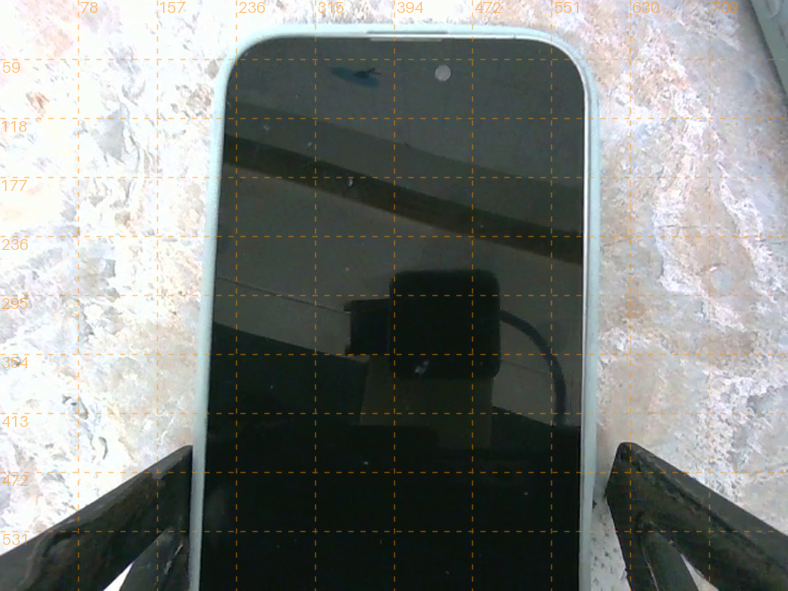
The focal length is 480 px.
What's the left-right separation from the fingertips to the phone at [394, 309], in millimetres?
3 left
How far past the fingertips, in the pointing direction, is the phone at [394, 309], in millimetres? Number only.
10
